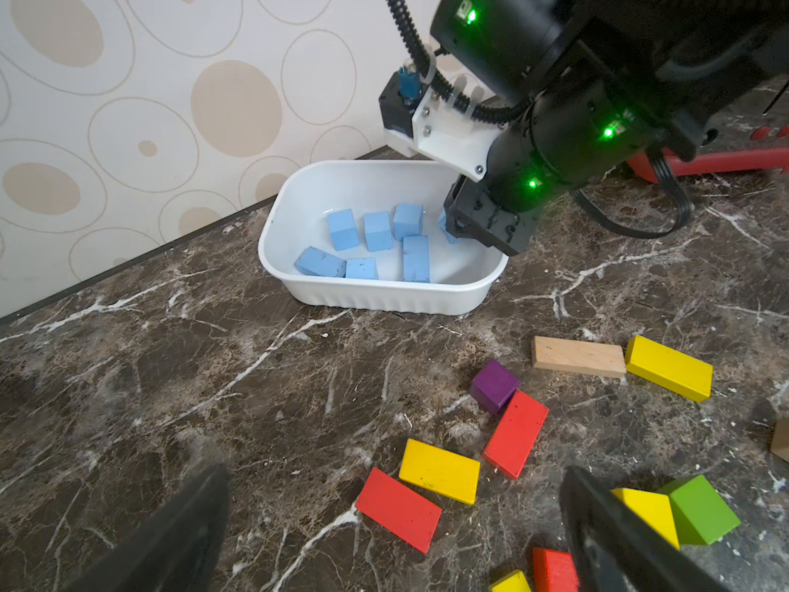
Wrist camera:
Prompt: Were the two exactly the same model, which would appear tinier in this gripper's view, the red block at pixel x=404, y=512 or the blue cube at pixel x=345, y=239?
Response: the blue cube

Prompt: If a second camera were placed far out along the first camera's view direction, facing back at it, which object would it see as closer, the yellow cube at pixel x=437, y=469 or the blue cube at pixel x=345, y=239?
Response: the blue cube

